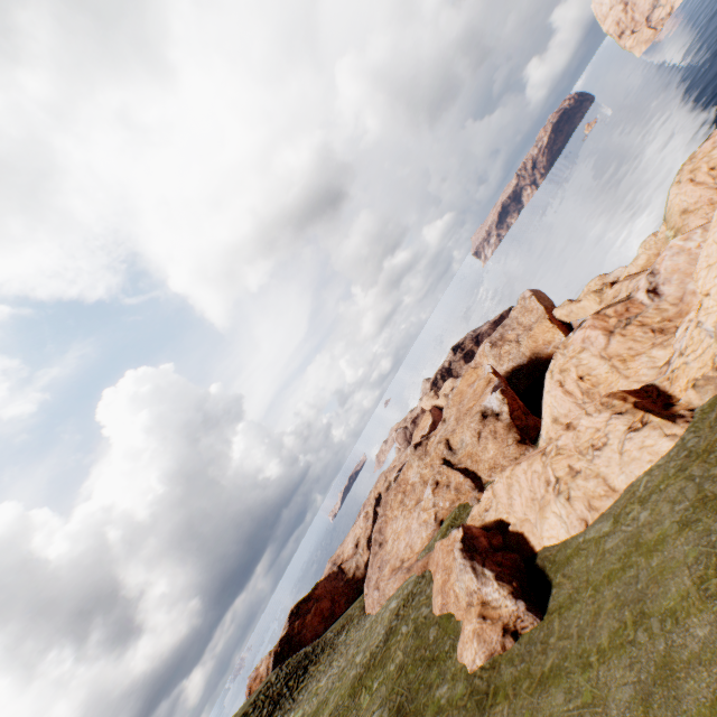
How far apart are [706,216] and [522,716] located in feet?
135

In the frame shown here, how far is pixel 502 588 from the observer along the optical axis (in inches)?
721

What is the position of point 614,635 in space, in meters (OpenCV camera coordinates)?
(8.15, 8.83, 11.41)

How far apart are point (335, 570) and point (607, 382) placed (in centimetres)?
6735

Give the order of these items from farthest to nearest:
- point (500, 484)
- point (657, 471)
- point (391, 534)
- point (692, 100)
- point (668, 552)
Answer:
point (692, 100) > point (391, 534) > point (500, 484) > point (657, 471) > point (668, 552)

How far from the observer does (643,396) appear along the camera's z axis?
19.2 m

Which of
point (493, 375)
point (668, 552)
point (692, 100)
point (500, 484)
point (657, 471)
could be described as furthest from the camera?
point (692, 100)

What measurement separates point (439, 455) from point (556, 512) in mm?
30552

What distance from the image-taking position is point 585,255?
76125 mm

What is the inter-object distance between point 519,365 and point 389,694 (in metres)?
54.7

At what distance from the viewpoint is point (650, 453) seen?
16656mm

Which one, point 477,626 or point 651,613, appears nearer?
point 651,613

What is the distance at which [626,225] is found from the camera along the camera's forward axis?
65062 mm

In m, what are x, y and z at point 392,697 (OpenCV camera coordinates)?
(1.96, 19.39, 20.52)

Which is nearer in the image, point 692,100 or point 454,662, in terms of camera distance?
point 454,662

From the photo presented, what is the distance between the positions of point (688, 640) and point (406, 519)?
145 feet

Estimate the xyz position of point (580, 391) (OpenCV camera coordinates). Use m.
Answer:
(15.92, 2.37, 25.67)

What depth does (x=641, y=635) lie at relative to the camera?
10430mm

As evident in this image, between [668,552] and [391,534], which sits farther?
[391,534]

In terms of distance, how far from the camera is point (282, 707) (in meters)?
38.5

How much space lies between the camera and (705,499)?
11.8 metres

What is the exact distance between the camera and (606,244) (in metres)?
68.9

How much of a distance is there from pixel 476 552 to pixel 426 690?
7618mm
